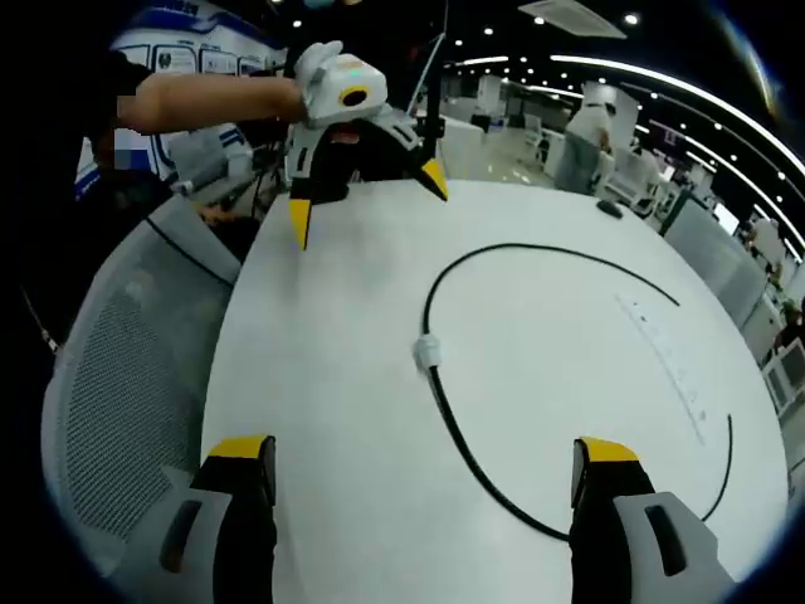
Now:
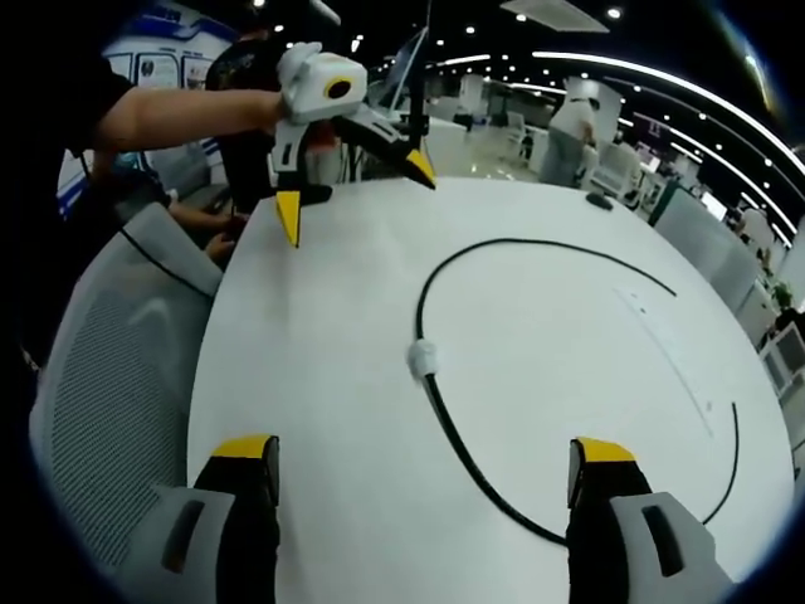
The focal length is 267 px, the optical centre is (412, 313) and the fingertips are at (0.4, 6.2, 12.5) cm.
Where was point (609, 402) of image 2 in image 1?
[603, 404]
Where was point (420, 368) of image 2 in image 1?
[424, 361]
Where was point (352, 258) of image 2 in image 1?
[365, 256]
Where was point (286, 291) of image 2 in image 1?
[298, 289]
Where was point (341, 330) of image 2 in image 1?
[352, 324]
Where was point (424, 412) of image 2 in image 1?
[426, 404]
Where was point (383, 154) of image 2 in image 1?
[400, 159]
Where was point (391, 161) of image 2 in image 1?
[408, 168]
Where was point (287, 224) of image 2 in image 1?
[297, 230]
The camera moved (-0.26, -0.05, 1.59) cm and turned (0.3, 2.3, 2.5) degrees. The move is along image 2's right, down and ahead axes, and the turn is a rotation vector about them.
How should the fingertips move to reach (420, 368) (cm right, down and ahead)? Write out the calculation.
Match in image 1: (424, 361)
Lens distortion: small
With the camera's turn undone = (424, 361) rotated by (-0.3, -2.3, -2.5) degrees = (415, 362)
Disparity in y = 362 - 368 = -6 px, too small to triangulate
Depth ~ 22.2 cm
Right of the camera = (x - centre x) * depth / focal length = (420 - 412) * 22.2 / 267 = 0.7 cm
Down from the camera = (y - centre y) * depth / focal length = (368 - 313) * 22.2 / 267 = 4.6 cm
From the fingertips = (right, down, depth) - fingertips = (0.7, 4.6, 22.2) - (0.4, 6.2, 12.5) = (0.3, -1.6, 9.7) cm
Between the fingers? no
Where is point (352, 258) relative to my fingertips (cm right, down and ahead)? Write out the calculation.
Match in image 1: (365, 256)
Lens distortion: small
With the camera's turn undone = (365, 256) rotated by (-0.3, -2.3, -2.5) degrees = (351, 259)
Disparity in x = 351 - 352 = -1 px, too small to triangulate
Depth ~ 34.2 cm
Right of the camera ~ -7.9 cm
Down from the camera ~ -7.2 cm
From the fingertips = (right, down, depth) - fingertips = (-7.9, -7.2, 34.2) - (0.4, 6.2, 12.5) = (-8.3, -13.4, 21.7) cm
Between the fingers? no
